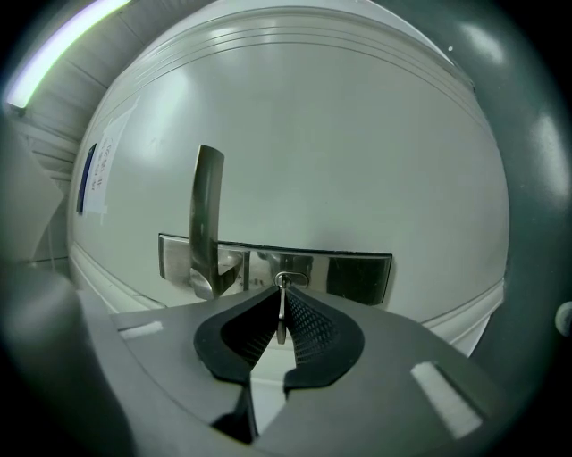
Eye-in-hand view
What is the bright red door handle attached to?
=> The handle isn't red but metallic silver, and it's attached to a shiny metal plate on the door.
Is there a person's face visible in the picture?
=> No, there is no face in view.
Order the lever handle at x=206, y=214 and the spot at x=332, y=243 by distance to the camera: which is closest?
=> the lever handle at x=206, y=214
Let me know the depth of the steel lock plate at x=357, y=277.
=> 137 mm
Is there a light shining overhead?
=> Yes, at the upper left.
